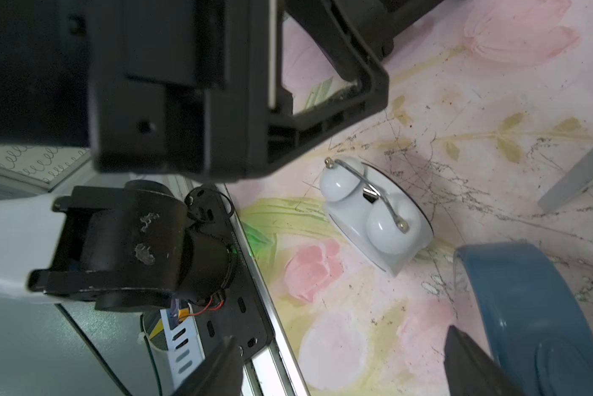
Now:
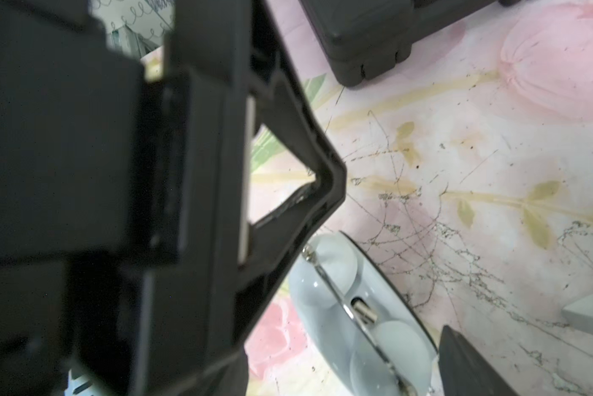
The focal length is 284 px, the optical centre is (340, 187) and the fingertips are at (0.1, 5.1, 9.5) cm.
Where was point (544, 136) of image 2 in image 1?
[505, 83]
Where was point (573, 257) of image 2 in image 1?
[541, 164]
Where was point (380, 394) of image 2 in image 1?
[382, 230]
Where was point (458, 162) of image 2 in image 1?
[441, 116]
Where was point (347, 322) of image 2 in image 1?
[362, 200]
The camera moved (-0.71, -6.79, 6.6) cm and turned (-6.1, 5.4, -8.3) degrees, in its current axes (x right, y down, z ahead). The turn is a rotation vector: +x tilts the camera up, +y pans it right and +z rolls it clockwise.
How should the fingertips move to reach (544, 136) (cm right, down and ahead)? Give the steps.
Match in image 1: (505, 83)
Lens distortion: small, but non-square pixels can throw off triangulation
Depth ≈ 22.4 cm
Right of the camera ≈ 16.1 cm
Down from the camera ≈ -3.8 cm
Offset = (right, down, depth) - fingertips = (16.1, -3.8, 22.4) - (0.1, 5.1, 9.5) = (16.0, -8.9, 12.9) cm
Between the fingers? no
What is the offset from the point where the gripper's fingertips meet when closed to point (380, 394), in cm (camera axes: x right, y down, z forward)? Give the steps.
Match in image 1: (382, 230)
Lens distortion: small
With the camera's turn undone = (382, 230) rotated by (6.1, -5.4, 8.3) degrees = (350, 203)
Shift in y = 203 - 394 = -191 px
Pixels from centre = 203 - 187 = 16 px
Depth = (focal length * move down - pixels from centre * move ahead) / shift = (284 * (-6.79) - 16 * 6.6) / (-191) = (-1928.36 - 105.6) / (-191) = -2033.96 / (-191) = 10.6 cm
Right of the camera ≈ 1.5 cm
Down from the camera ≈ 7.2 cm
Offset = (right, down, depth) - fingertips = (1.5, 7.2, 10.6) - (0.1, 5.1, 9.5) = (1.4, 2.1, 1.1) cm
Between the fingers? no
